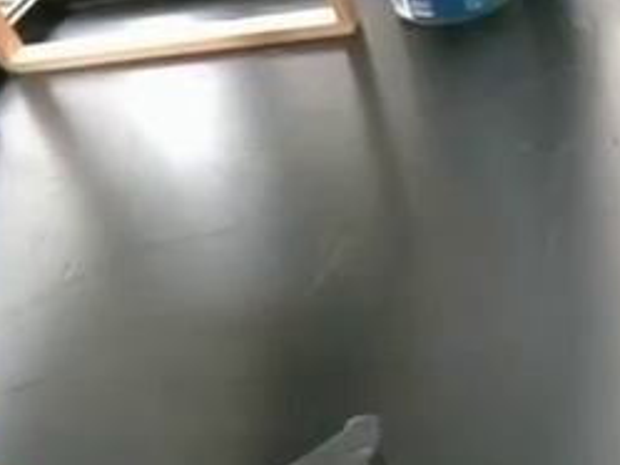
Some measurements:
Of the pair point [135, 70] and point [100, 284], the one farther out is point [135, 70].
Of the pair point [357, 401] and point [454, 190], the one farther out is point [454, 190].
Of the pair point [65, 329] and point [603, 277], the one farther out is point [65, 329].
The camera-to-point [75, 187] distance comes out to 47 cm.
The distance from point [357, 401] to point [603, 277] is 10 cm.
